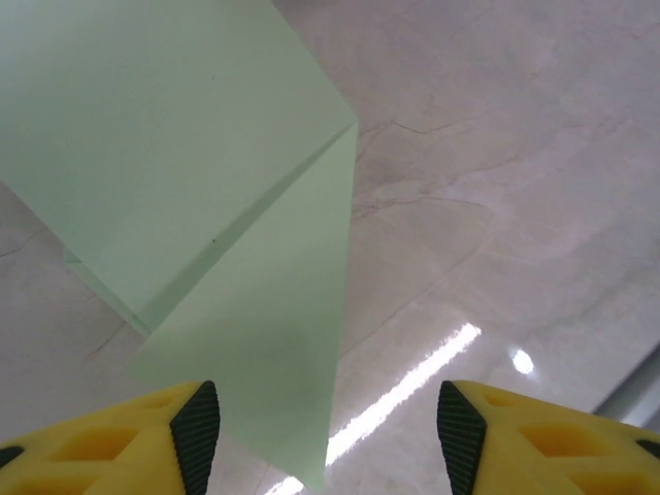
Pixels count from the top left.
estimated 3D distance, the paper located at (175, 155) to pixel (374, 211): 0.089 meters.
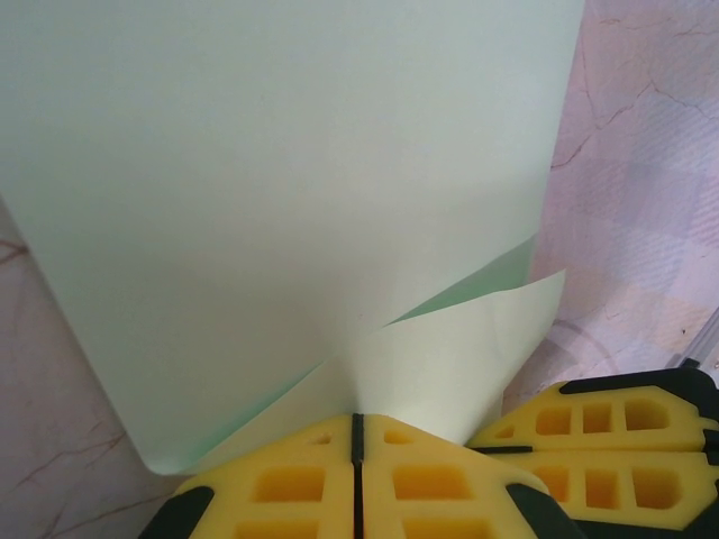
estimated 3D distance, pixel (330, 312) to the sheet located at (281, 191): 0.025 meters.
